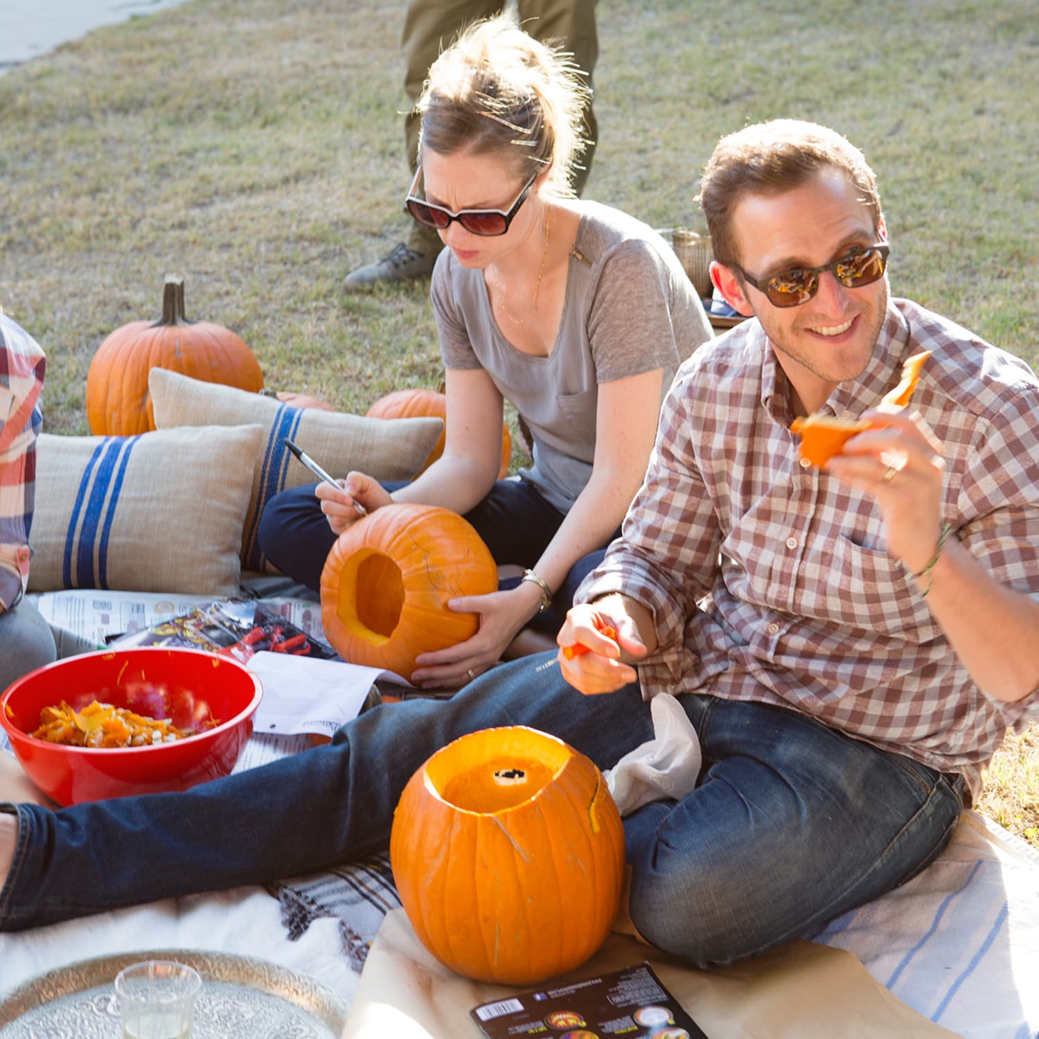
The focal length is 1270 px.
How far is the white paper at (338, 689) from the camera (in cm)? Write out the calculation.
Edge pixels: (248, 666), (409, 684)
Actual size ≈ 32.1 cm
Apparent size = √((409 - 248)² + (684 - 666)²) = 162 px
Distance = focal length · actual size / apparent size = 1270 · 32.1 / 162 = 251.6 cm
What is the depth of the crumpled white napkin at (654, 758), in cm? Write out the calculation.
Edge pixels: (688, 716), (622, 817)
Actual size ≈ 18.9 cm
Apparent size = √((688 - 622)² + (817 - 716)²) = 121 px
Distance = focal length · actual size / apparent size = 1270 · 18.9 / 121 = 198.4 cm
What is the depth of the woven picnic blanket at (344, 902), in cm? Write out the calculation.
Edge pixels: (288, 935), (400, 903)
Actual size ≈ 18.5 cm
Apparent size = √((400 - 288)² + (935 - 903)²) = 116 px
Distance = focal length · actual size / apparent size = 1270 · 18.5 / 116 = 202.5 cm
